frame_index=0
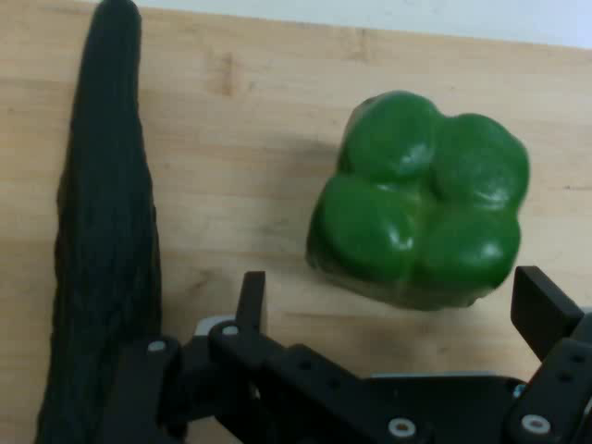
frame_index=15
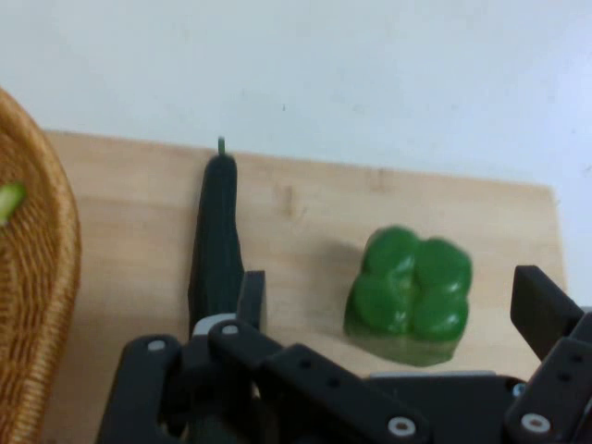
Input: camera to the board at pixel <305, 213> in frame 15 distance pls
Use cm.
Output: 36.9 centimeters from the camera.
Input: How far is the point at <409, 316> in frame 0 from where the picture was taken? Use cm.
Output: It's 22.9 centimeters away.
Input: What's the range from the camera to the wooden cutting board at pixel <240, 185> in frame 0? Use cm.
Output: Maybe 24.3 centimeters.
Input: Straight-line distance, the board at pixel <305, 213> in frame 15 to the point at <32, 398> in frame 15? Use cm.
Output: It comes to 19.4 centimeters.
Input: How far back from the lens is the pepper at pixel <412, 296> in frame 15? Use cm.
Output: Approximately 27.5 centimeters.
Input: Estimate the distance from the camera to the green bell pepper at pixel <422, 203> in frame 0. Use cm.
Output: 16.9 centimeters, roughly.
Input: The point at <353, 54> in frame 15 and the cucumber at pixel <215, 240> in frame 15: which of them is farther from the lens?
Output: The point at <353, 54> in frame 15, it's more distant.
